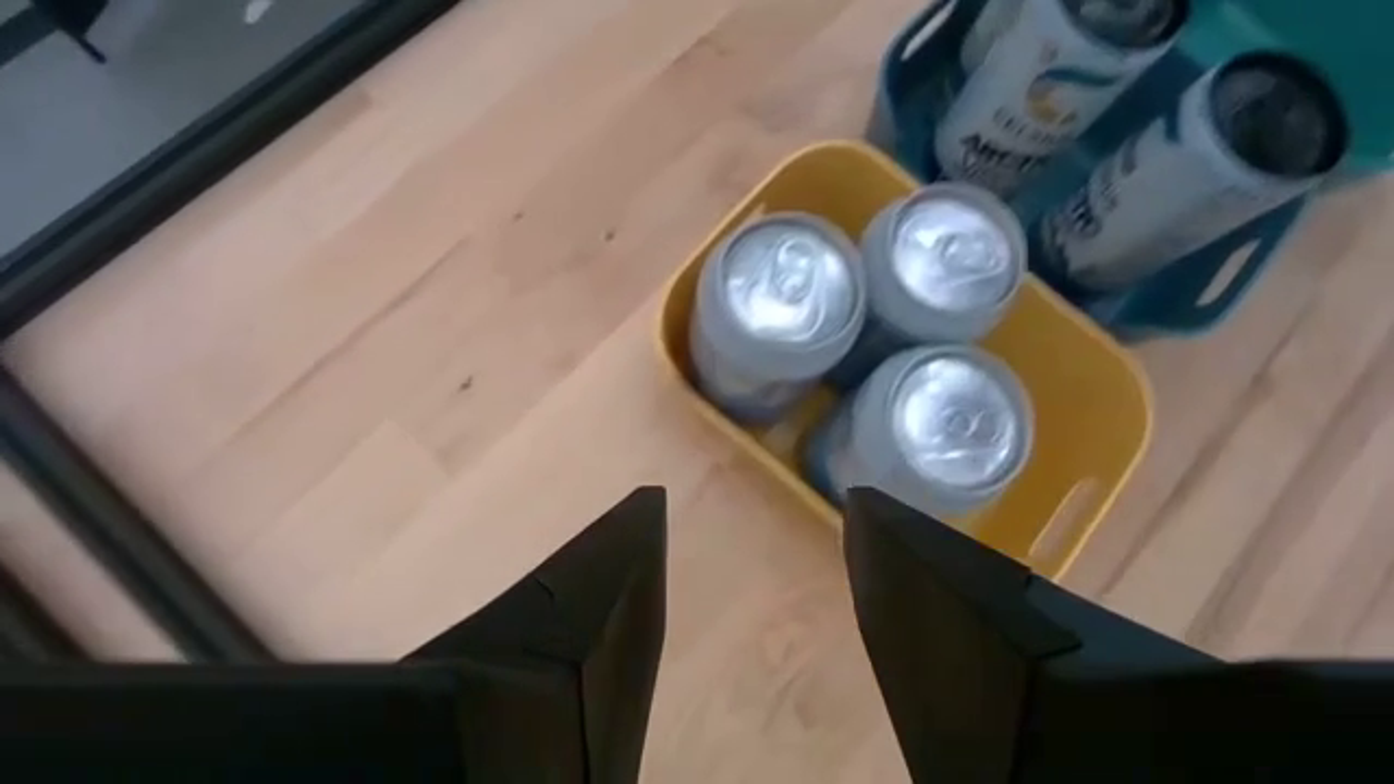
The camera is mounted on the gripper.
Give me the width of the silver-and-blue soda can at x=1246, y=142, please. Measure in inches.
About 2.1 inches across.
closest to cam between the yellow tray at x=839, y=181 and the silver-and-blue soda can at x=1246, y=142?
It's the silver-and-blue soda can.
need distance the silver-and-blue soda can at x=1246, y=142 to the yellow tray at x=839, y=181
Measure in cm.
It's about 15.8 centimeters.
